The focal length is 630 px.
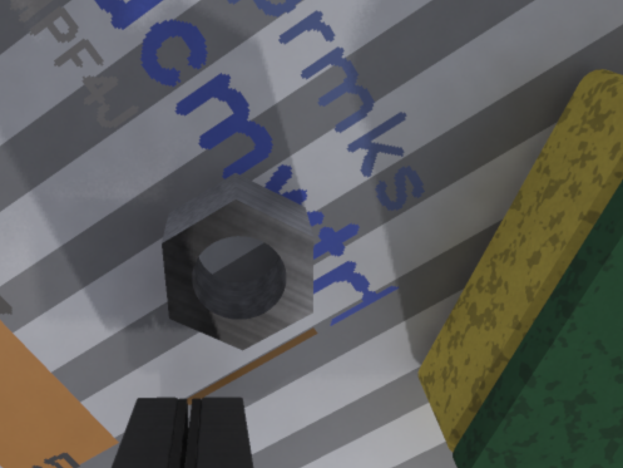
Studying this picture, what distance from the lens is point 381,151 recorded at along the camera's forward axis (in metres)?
0.117

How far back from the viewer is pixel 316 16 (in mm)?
106

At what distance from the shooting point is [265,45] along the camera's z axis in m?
0.106

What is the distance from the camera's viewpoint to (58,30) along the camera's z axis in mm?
101

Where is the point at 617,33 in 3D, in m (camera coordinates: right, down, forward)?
(0.051, -0.034, 0.113)

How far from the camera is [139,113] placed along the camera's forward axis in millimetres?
108

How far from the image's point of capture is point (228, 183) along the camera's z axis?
11.1 cm

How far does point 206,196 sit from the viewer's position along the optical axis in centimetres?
11.3

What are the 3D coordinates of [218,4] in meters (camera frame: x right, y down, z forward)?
(-0.015, -0.038, 0.103)

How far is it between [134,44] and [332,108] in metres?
0.036

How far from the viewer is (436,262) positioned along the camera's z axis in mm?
128
